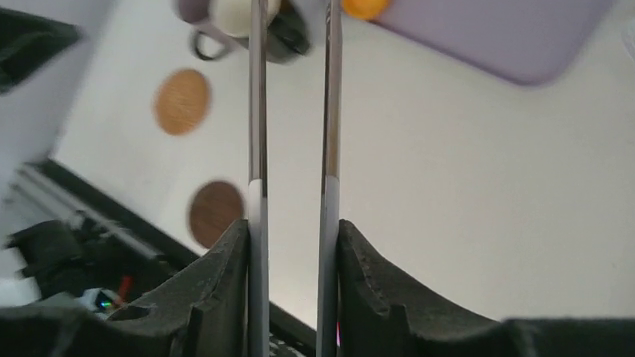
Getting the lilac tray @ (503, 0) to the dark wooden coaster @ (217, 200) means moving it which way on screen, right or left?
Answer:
left
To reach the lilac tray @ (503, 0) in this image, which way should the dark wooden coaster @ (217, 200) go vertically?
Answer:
up
